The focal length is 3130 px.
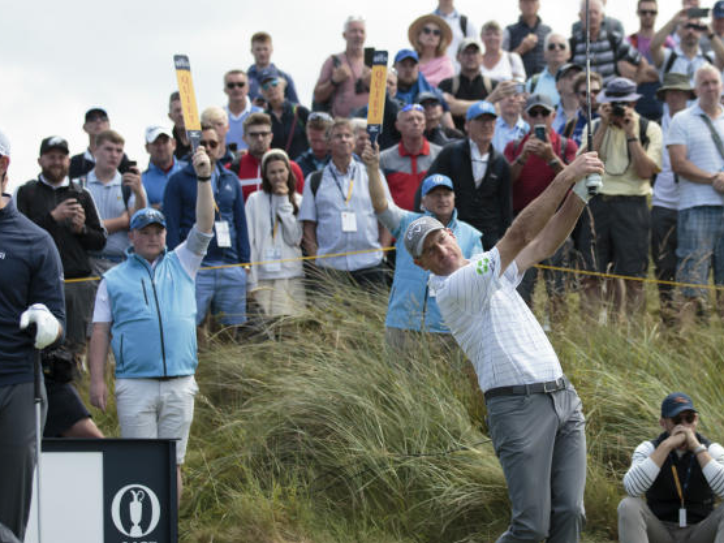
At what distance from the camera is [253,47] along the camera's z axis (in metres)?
36.6

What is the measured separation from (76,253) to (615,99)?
18.3 ft

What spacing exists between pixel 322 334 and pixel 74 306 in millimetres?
2455

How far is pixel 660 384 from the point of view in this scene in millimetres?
27032

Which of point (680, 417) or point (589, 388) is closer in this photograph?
point (680, 417)

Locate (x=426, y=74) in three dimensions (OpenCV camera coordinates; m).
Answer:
(0.76, -2.33, 37.04)

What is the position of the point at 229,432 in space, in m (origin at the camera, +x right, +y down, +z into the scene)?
(-1.14, 1.39, 27.08)

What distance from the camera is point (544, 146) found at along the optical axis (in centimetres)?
2872

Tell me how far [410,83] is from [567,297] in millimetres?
5912

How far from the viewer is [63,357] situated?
15.1 meters

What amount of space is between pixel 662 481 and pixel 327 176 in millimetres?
8138

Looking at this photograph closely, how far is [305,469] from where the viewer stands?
25.9 meters

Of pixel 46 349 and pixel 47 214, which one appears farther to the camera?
pixel 47 214

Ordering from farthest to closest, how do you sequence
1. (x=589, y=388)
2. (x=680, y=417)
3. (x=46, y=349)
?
(x=589, y=388) > (x=680, y=417) > (x=46, y=349)

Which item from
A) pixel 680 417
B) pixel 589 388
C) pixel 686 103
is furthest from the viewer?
pixel 686 103

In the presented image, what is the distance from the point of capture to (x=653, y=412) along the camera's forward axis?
26082 mm

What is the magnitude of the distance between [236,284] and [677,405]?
738 cm

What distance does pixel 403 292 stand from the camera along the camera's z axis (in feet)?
86.4

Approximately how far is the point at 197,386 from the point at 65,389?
2985mm

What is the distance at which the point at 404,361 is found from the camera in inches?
1062

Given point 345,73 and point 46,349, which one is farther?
point 345,73

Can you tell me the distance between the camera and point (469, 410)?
26.3 m

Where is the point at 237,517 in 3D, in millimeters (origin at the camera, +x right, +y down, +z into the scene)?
(-991, 1961, 24974)
